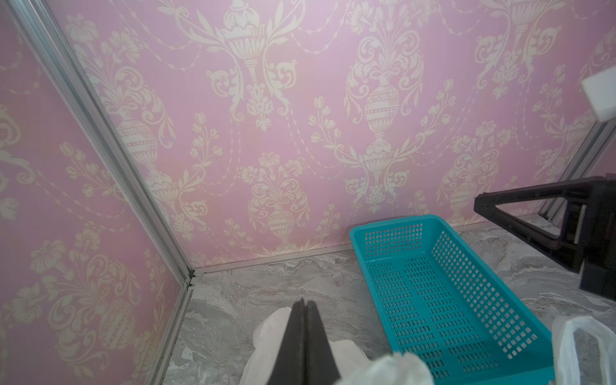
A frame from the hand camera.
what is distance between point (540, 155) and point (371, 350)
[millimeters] 685 millimeters
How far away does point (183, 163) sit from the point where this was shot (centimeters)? 52.2 centimeters
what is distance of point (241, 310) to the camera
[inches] 21.8 inches
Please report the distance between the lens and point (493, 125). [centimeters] 55.0 centimeters
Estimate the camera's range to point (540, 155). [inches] 24.1 inches
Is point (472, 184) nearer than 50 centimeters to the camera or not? no
